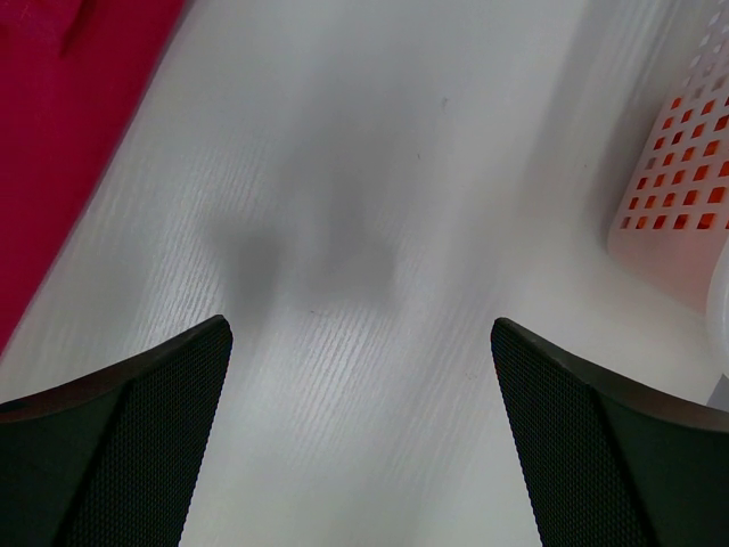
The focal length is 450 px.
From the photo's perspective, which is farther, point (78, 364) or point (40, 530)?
point (78, 364)

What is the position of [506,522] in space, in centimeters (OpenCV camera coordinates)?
(8.5, 15.0, 26.7)

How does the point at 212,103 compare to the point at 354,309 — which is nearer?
the point at 212,103

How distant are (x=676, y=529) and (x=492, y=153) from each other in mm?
187

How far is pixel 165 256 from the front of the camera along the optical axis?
20.5 centimetres

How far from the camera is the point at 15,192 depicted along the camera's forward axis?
6.87 inches

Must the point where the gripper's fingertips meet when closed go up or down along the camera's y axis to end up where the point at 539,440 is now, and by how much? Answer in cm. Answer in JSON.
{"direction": "down", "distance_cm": 2.4}

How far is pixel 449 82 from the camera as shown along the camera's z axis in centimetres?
21.4

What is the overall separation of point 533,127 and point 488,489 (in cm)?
20.4

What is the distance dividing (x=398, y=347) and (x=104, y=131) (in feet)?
0.546

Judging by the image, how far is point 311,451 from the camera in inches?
9.28

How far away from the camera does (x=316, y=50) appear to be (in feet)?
0.658

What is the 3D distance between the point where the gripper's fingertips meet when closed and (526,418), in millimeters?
59

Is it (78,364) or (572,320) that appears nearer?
(78,364)

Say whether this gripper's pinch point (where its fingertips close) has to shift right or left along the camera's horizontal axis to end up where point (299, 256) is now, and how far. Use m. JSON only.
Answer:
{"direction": "left", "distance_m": 0.030}

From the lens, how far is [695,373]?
271 millimetres

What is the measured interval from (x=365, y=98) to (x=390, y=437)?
0.573 ft

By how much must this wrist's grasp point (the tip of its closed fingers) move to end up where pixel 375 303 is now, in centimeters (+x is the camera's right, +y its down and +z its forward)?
(0.7, -0.2, 7.7)

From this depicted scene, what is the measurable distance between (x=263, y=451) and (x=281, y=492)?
27 millimetres

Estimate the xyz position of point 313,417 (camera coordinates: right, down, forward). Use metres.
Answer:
(-0.027, 0.075, 0.232)

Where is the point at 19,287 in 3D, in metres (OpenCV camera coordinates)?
(-0.147, 0.006, 0.187)

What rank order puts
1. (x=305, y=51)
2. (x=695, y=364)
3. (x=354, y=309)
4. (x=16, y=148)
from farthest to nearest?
(x=695, y=364) → (x=354, y=309) → (x=305, y=51) → (x=16, y=148)

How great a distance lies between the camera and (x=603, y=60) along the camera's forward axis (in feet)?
0.739

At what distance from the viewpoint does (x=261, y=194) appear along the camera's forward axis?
0.207 metres

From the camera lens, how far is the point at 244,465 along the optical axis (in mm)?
230

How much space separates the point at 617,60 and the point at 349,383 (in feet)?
0.709

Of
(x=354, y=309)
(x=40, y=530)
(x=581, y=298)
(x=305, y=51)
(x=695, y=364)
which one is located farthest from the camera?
(x=695, y=364)
